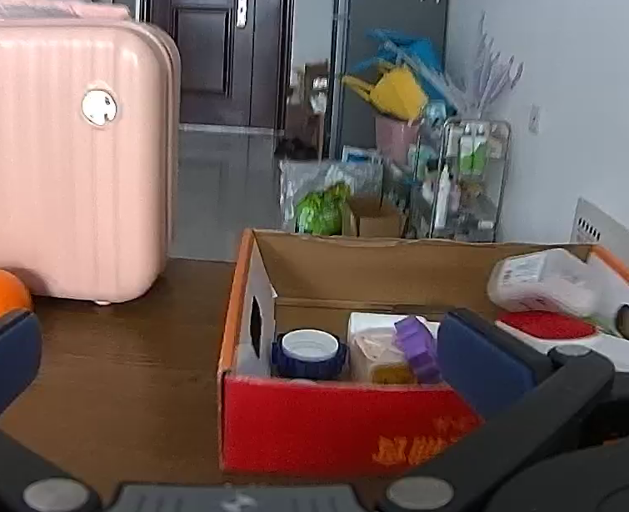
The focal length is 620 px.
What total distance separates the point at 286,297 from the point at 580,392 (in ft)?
1.535

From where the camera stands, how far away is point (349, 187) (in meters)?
2.781

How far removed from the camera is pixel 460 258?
54.4 cm

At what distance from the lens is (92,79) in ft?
1.393

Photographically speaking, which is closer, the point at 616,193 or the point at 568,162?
the point at 616,193

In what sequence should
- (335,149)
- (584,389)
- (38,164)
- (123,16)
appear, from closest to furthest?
(584,389) < (38,164) < (123,16) < (335,149)

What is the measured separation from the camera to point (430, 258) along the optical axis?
21.35 inches

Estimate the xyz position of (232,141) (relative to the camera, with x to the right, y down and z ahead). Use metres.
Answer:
(-0.597, -0.829, 4.449)

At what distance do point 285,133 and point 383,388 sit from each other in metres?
4.363

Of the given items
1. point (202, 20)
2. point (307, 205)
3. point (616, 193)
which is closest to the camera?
point (616, 193)

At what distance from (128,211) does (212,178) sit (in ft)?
10.439

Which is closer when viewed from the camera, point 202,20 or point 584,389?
point 584,389

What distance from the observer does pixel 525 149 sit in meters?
1.930

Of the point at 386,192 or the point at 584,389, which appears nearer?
the point at 584,389

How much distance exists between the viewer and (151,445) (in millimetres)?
363

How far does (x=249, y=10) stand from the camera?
14.405 feet

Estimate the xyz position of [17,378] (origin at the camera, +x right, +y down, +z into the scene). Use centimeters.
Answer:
(-6.1, 2.8, 11.9)

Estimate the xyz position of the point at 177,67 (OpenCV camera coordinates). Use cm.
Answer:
(-12.2, -16.6, 52.8)

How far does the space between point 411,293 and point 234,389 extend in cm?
26.8

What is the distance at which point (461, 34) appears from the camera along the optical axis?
2652 mm

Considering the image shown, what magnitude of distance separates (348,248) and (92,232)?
8.42 inches

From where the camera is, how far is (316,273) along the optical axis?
543mm

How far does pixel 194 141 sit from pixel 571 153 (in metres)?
3.232
